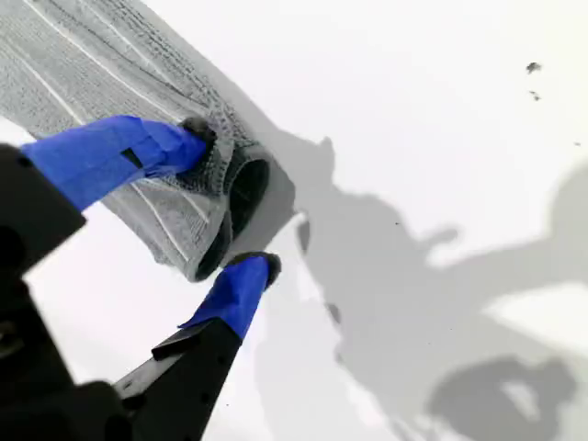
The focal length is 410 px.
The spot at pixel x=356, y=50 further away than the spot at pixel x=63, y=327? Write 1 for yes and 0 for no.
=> 0
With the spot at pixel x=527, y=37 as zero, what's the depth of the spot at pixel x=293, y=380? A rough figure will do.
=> 8 cm
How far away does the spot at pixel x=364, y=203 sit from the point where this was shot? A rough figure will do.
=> 17 cm
